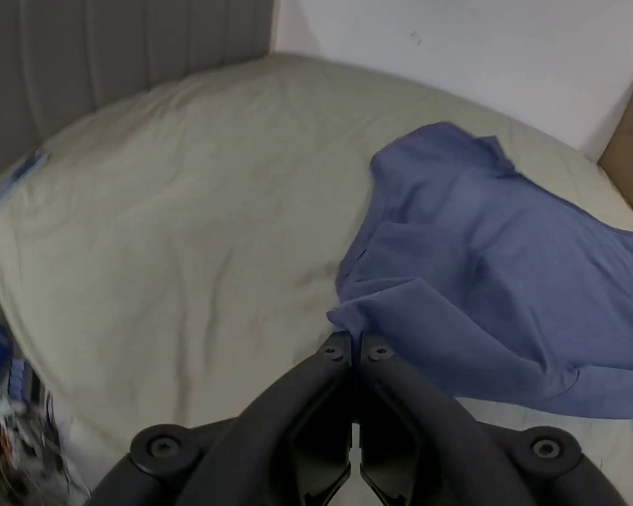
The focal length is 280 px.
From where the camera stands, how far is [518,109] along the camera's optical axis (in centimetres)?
75.7

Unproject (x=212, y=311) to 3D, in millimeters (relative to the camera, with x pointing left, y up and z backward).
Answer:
(87, -50, -221)

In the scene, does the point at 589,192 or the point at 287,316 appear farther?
the point at 589,192

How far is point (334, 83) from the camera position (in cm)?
67.8

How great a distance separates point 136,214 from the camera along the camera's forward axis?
0.923 feet

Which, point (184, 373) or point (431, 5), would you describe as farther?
point (431, 5)

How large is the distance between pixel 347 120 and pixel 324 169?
200mm

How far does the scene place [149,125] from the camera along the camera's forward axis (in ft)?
1.389

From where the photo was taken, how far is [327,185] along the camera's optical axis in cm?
34.9

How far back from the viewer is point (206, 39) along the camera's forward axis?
62.6 cm

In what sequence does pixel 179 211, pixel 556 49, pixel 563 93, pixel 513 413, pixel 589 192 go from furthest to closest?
pixel 563 93 > pixel 556 49 > pixel 589 192 > pixel 179 211 > pixel 513 413

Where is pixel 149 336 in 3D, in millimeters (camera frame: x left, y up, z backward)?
(137, -71, -198)

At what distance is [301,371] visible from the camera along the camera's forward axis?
0.280ft

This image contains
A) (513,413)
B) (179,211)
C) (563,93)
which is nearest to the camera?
(513,413)

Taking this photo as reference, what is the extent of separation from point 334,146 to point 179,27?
60.2 centimetres

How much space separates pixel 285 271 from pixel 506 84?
1.062 meters

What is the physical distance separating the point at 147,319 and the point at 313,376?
7.46 inches

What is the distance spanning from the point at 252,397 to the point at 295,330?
6.4 cm

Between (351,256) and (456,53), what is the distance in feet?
3.182

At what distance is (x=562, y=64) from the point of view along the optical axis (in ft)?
1.801

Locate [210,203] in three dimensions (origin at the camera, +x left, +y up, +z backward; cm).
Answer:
(12.4, 5.4, -30.5)

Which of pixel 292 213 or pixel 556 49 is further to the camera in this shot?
pixel 556 49

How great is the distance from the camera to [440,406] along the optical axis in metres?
0.061
